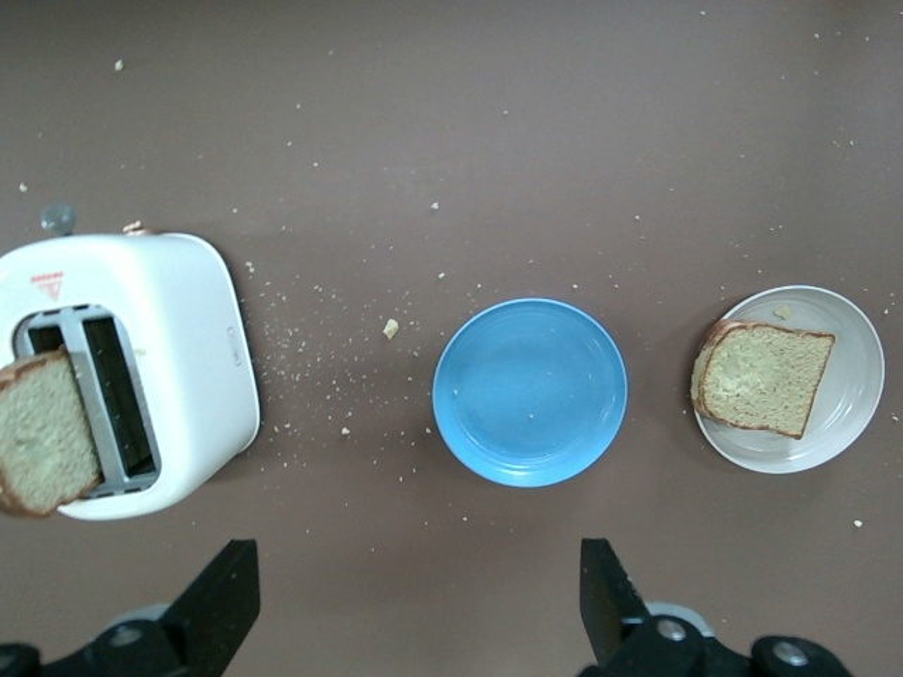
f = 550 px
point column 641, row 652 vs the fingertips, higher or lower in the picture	lower
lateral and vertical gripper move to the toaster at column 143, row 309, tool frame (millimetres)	222 to the left, 67 up
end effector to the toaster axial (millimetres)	244
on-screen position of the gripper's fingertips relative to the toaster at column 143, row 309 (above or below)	below
